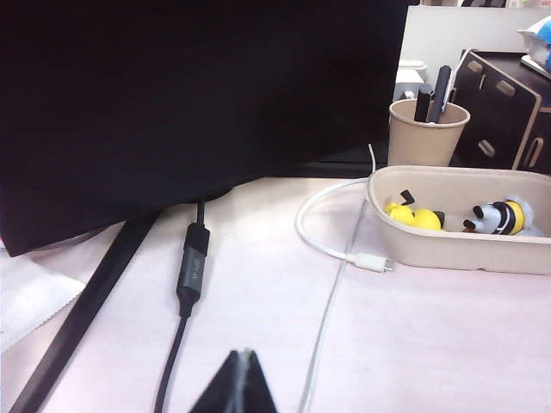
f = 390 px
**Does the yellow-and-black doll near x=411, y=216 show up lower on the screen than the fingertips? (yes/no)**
no

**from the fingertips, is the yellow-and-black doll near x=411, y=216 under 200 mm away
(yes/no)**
no

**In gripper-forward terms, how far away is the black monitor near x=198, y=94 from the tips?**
22.8 cm

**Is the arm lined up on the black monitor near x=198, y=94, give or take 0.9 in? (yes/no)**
no

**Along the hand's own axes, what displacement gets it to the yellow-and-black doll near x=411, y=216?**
right 12.1 cm, down 9.4 cm and forward 23.4 cm

